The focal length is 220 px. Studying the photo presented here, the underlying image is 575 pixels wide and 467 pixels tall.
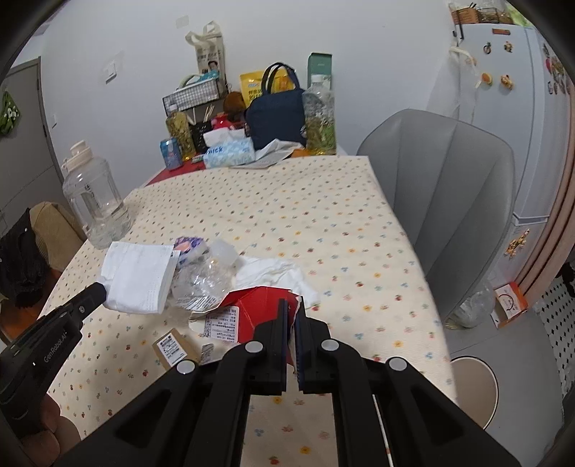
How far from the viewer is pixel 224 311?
15.9 centimetres

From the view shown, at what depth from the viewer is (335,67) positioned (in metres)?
0.710

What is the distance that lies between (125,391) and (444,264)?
66.8cm

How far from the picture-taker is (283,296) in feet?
0.464

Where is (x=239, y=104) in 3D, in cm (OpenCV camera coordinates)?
(-20.1, -59.8, 77.6)

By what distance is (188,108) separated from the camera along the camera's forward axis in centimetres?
71.5

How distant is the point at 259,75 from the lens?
62.5 cm

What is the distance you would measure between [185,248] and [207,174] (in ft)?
1.101

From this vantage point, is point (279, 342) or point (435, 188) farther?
point (435, 188)

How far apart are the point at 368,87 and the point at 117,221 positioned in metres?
1.061

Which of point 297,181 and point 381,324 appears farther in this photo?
point 297,181

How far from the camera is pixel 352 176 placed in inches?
17.77

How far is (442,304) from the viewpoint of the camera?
44.4 cm

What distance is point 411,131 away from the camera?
0.495m

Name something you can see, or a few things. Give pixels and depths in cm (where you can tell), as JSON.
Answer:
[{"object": "grey chair", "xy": [453, 187], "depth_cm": 42.6}, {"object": "crushed clear plastic bottle", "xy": [205, 277]}, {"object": "round bin", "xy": [474, 388]}, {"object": "torn red carton", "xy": [259, 309], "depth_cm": 14.6}, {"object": "small brown box", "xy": [173, 347], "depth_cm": 16.6}, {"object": "purple wrapper", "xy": [189, 248], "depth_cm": 27.6}]

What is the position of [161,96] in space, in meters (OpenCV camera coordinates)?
(-0.609, -0.724, 0.756)

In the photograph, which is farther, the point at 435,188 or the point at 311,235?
the point at 435,188

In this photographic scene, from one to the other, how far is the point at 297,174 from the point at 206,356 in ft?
1.364
